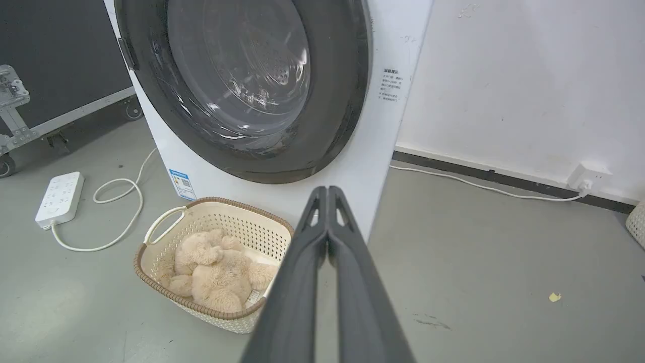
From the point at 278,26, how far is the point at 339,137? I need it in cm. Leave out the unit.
21.6
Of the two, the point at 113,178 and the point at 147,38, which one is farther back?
point at 113,178
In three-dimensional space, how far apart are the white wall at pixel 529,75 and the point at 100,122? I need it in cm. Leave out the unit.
183.1
